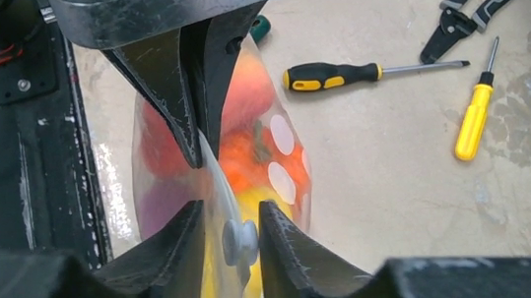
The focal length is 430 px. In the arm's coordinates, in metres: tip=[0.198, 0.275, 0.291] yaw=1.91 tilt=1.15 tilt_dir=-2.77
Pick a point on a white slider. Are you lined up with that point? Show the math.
White slider: at (239, 240)
Where the gripper would land if lowered vertically: (234, 216)
Offset right in the image ≈ 0.002 m
Offset up in the image ≈ -0.009 m
Image right, in the arm's axes = (cos(yaw), sin(yaw)) = (cos(1.91), sin(1.91)) = (-0.333, 0.943)
Image up, in the arm's axes = (-sin(yaw), cos(yaw)) = (-0.943, -0.333)
Move = offset right × image right + offset up × image up = 0.002 × (-0.333, 0.943) + (-0.009) × (-0.943, -0.333) = (0.008, 0.005) m
New position = tip + move = (0.198, 0.275) + (0.008, 0.005) = (0.206, 0.280) m
Length of the move = √(0.008² + 0.005²) = 0.009 m
Lined up (within 0.02 m)? 0.009 < 0.02, so yes
